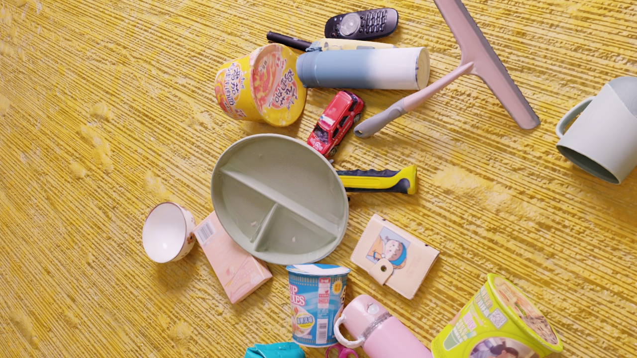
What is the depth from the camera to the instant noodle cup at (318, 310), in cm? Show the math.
Edges: (317, 263), (317, 347)
Actual span parallel to the image plane ≈ 12.6 cm
Span in the image = 347 - 263 = 84 px
Focal length ≈ 460 px
Distance from the camera = focal length × actual span / span in the image = 460 × 12.6 / 84 = 69.0 cm
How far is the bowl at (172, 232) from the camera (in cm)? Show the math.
Edges: (167, 201), (167, 262)
Actual span parallel to the image plane ≈ 11.6 cm
Span in the image = 262 - 201 = 61 px
Distance from the camera = focal length × actual span / span in the image = 460 × 11.6 / 61 = 87.5 cm
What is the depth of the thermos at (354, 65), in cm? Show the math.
Edges: (295, 68), (429, 68)
Actual span parallel to the image plane ≈ 21.7 cm
Span in the image = 429 - 295 = 134 px
Distance from the camera = focal length × actual span / span in the image = 460 × 21.7 / 134 = 74.5 cm
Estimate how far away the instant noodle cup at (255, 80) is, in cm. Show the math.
Edges: (214, 89), (307, 89)
Actual span parallel to the image plane ≈ 16.1 cm
Span in the image = 307 - 214 = 93 px
Distance from the camera = focal length × actual span / span in the image = 460 × 16.1 / 93 = 79.6 cm
